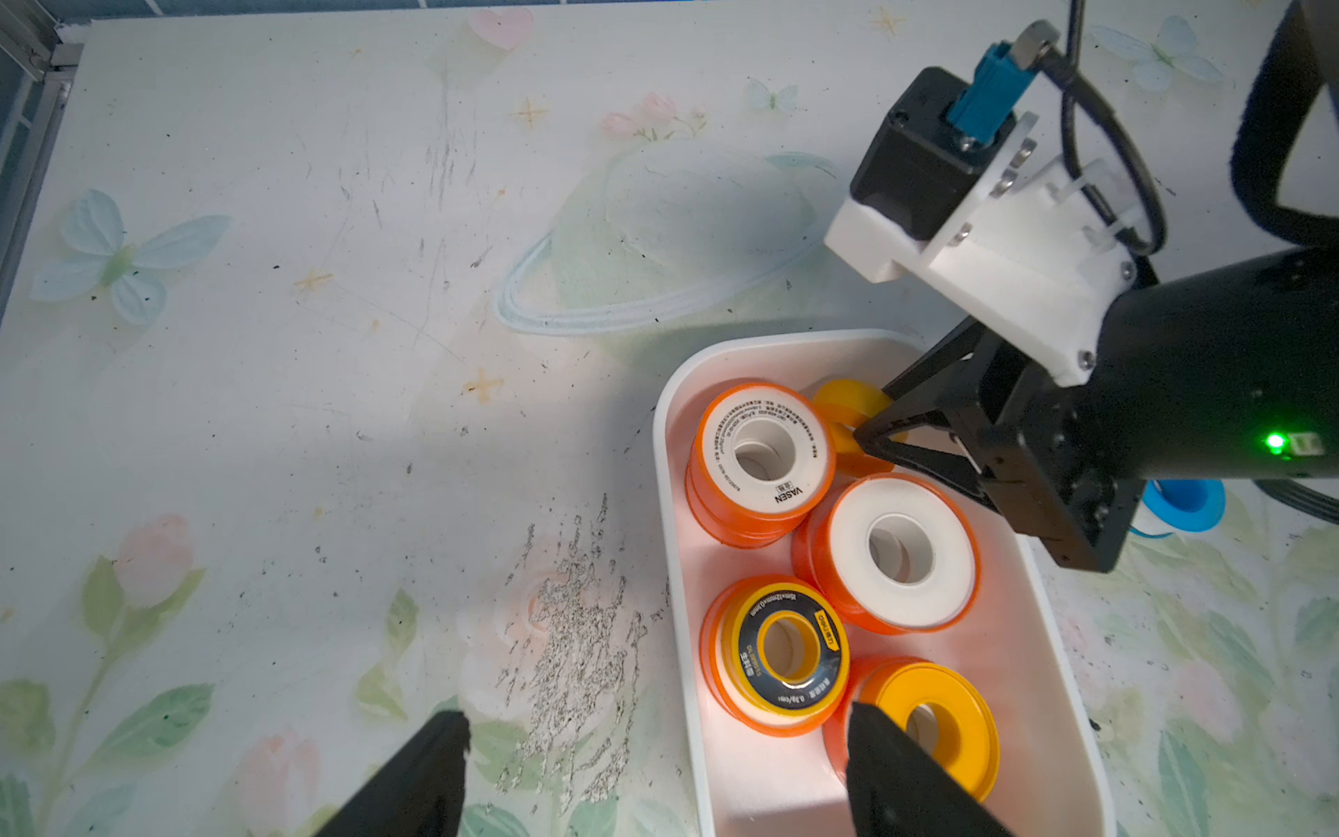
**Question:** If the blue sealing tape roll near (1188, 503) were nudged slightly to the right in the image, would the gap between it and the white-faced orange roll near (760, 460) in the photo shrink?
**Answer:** no

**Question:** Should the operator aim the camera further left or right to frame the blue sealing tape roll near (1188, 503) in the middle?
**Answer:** right

